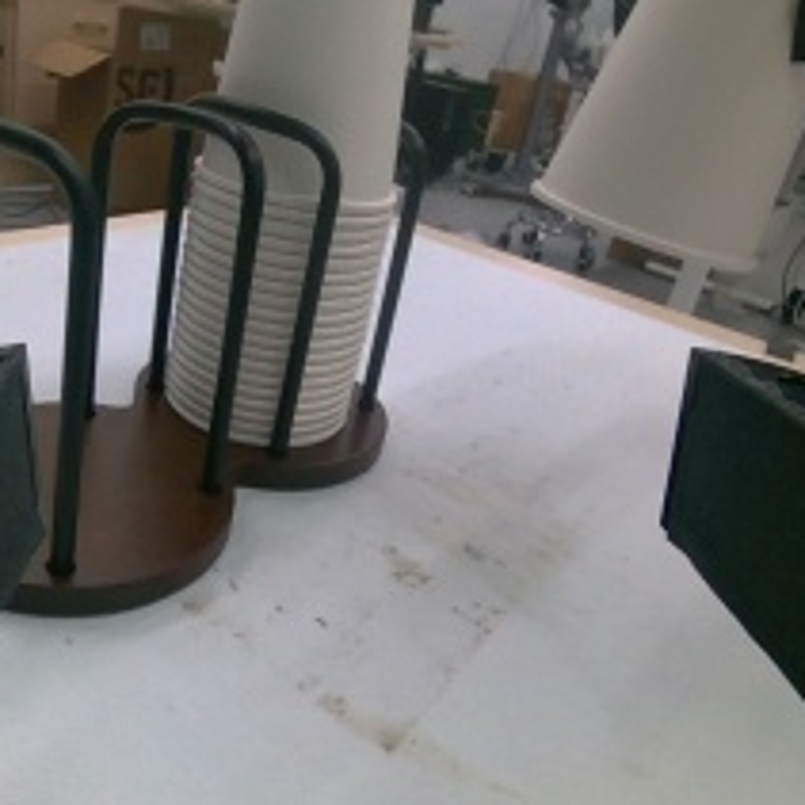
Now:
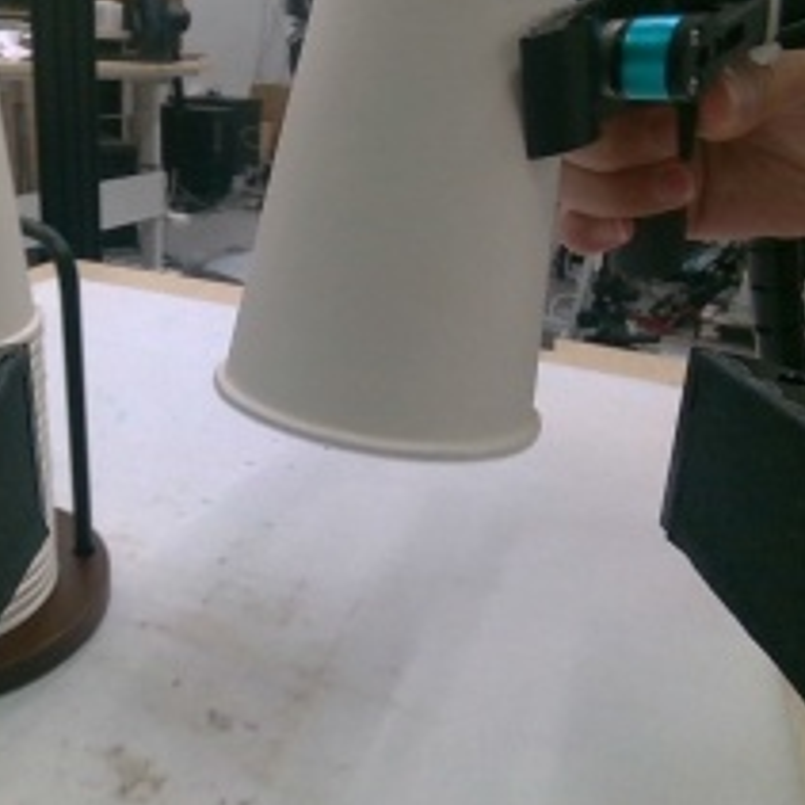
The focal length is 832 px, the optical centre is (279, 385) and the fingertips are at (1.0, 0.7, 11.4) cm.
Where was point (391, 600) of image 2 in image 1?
[618, 513]
